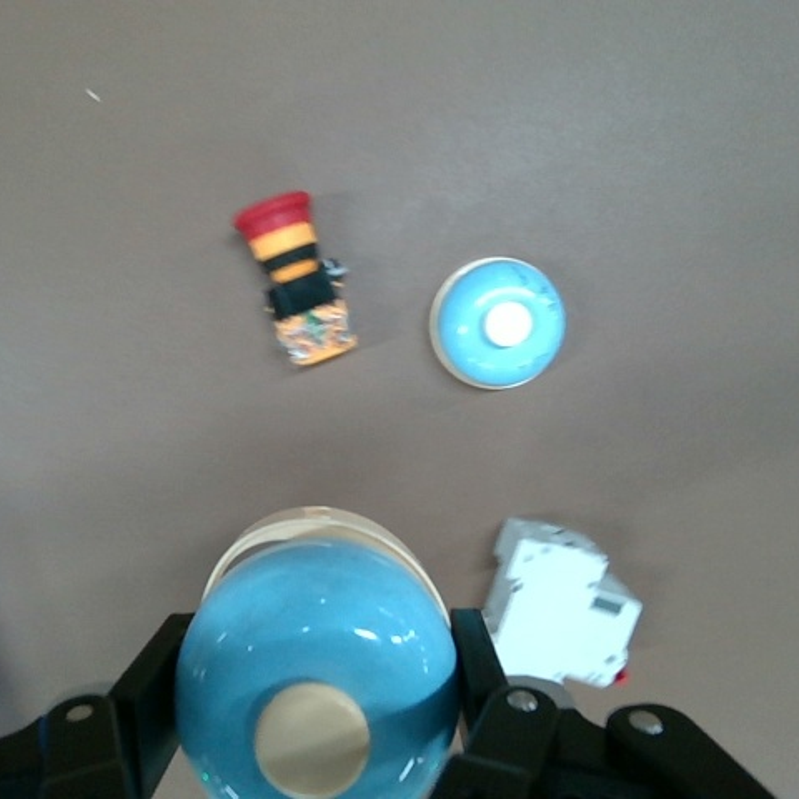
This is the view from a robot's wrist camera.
The estimated width of the white breaker at (560, 608) is 72 mm.
Out of the blue bell at (317, 663) and the white breaker at (560, 608), the one further from the camera is the white breaker.
